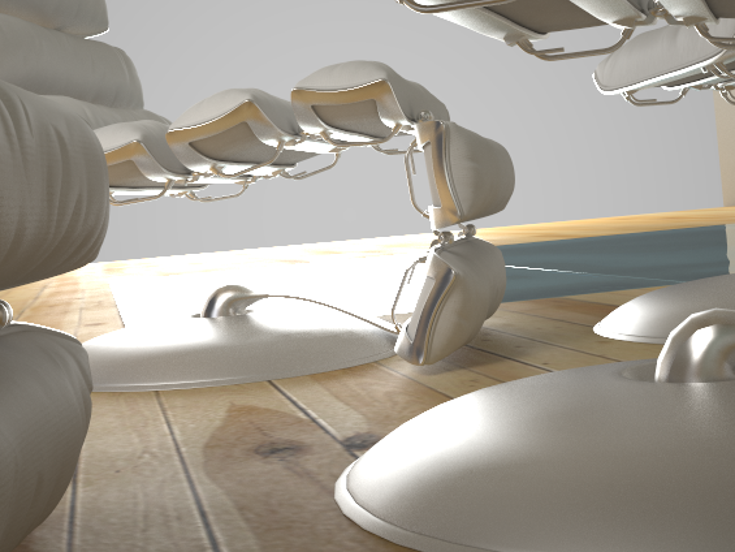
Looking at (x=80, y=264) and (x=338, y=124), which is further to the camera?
(x=338, y=124)

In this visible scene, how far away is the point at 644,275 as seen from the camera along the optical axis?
2.61 meters

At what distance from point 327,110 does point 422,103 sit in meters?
0.25

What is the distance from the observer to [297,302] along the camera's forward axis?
2.64 metres

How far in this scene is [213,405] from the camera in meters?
1.30

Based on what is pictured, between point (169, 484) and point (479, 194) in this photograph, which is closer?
point (169, 484)

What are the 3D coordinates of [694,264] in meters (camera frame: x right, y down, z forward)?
(0.79, -0.03, 2.80)

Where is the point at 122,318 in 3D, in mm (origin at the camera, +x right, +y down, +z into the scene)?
(-550, 94, 2607)

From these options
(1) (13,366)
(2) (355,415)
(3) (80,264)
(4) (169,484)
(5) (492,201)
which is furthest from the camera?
(5) (492,201)

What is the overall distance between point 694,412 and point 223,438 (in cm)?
50

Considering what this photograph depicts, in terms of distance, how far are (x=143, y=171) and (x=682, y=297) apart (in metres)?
0.74

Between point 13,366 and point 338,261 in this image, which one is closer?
point 13,366

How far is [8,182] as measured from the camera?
500 mm

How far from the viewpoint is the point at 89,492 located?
92 cm

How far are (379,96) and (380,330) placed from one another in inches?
16.4

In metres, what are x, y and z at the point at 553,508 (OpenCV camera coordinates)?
(0.11, 0.13, 0.67)

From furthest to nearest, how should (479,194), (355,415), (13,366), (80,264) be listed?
(479,194) > (355,415) > (80,264) > (13,366)

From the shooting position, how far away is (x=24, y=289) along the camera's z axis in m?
4.34

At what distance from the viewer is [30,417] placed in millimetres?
659

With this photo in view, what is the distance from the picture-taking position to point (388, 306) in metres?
2.35

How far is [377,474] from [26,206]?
1.18ft

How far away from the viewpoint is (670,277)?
2.48 meters

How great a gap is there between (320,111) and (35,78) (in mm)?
451
